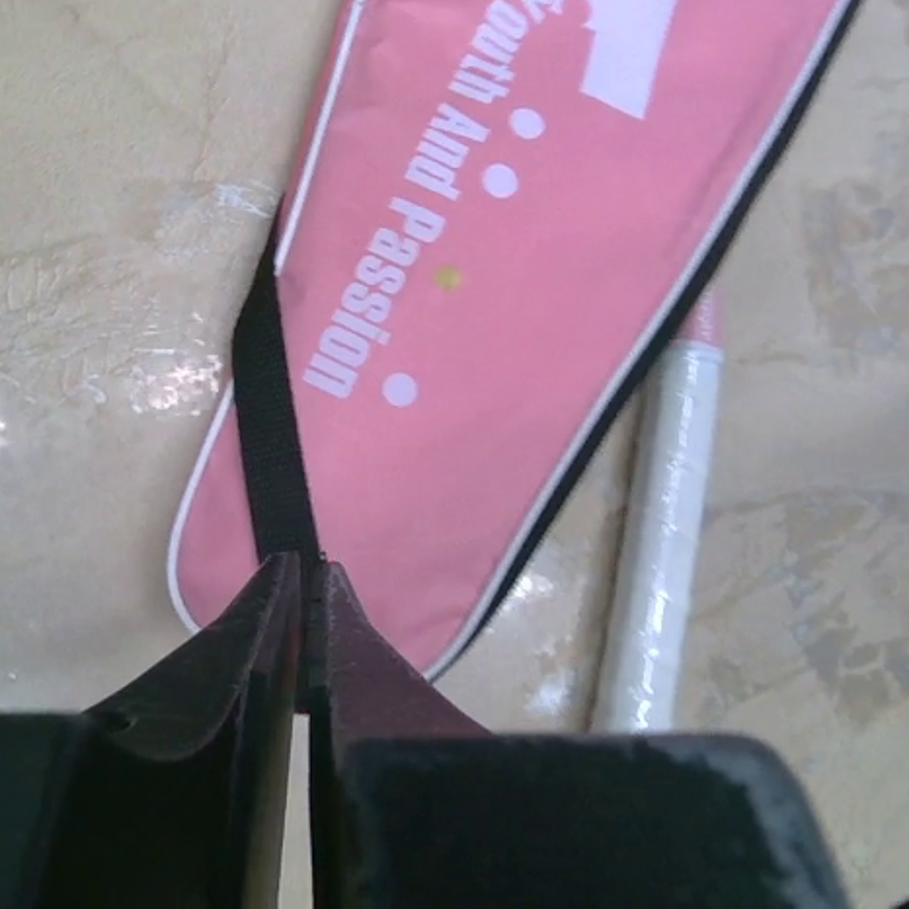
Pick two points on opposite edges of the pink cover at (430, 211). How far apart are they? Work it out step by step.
Actual span ≈ 13.5 cm
Endpoints: (306, 145), (663, 335)
Apparent span = √((663 − 306)² + (335 − 145)²) = 404 px
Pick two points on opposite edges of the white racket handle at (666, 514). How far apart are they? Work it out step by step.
Actual span ≈ 2.7 cm
Endpoints: (628, 509), (701, 520)
Apparent span = √((701 − 628)² + (520 − 509)²) = 74 px
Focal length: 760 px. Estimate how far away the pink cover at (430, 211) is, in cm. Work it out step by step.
Depth = focal length × actual span / apparent span = 760 × 13.5 / 404 = 25.4 cm
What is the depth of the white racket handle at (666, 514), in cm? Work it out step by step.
Depth = focal length × actual span / apparent span = 760 × 2.7 / 74 = 27.7 cm
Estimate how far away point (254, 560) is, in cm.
23.4
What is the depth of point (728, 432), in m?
0.304
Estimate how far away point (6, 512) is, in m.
0.241
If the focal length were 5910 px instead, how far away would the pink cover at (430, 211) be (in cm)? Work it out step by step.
Depth = focal length × actual span / apparent span = 5910 × 13.5 / 404 = 197.5 cm
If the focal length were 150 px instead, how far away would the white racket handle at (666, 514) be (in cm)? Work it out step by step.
Depth = focal length × actual span / apparent span = 150 × 2.7 / 74 = 5.5 cm
